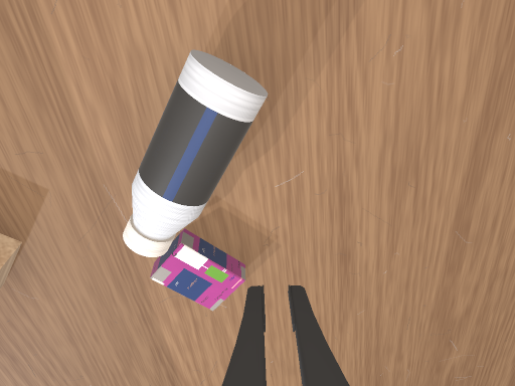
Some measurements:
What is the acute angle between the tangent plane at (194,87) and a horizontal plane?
38 degrees
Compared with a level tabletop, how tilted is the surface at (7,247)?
90 degrees
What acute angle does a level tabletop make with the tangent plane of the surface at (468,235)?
0 degrees
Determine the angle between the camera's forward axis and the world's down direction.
30 degrees
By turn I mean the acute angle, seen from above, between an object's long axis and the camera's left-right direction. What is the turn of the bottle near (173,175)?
61 degrees
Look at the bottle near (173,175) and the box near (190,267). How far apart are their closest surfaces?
0.6 cm
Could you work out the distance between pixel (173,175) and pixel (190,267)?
8.9 cm
